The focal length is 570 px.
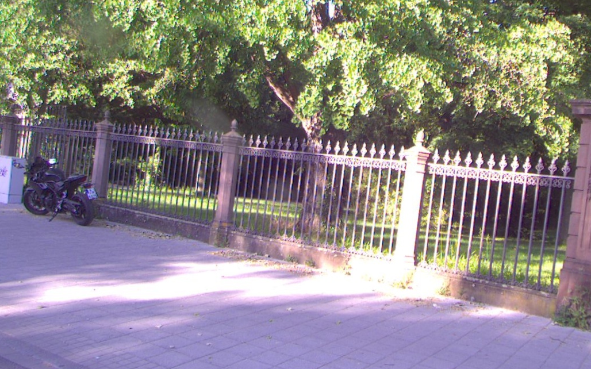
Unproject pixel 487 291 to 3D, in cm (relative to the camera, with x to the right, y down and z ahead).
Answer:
(262, 141, 748)

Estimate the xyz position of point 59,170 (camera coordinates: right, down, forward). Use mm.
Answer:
(-4572, -241, 11554)

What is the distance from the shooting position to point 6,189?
538 inches

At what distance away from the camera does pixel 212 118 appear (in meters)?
30.1

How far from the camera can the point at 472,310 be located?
23.3 ft

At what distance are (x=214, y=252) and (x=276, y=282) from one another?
229 cm

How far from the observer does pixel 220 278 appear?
7935mm

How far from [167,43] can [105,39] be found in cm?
229

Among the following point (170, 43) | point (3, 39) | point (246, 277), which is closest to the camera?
point (246, 277)

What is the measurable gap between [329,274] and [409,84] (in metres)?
3.07

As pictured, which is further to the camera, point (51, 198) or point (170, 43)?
point (51, 198)

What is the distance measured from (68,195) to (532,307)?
341 inches

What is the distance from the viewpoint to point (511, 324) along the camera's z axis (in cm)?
653

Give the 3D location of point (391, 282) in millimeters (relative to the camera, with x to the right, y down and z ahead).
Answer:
(1416, 1391, 8230)

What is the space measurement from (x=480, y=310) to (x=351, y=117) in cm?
397

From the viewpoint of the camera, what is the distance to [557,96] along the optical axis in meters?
12.4

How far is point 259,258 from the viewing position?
30.9 ft

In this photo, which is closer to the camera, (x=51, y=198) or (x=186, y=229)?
(x=186, y=229)

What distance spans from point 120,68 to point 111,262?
11214mm

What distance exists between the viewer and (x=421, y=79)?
28.4 ft

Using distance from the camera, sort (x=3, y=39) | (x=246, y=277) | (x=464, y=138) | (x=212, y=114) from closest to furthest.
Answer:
(x=246, y=277)
(x=3, y=39)
(x=464, y=138)
(x=212, y=114)

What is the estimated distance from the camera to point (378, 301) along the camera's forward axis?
7.25 meters

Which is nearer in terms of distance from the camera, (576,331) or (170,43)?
(576,331)
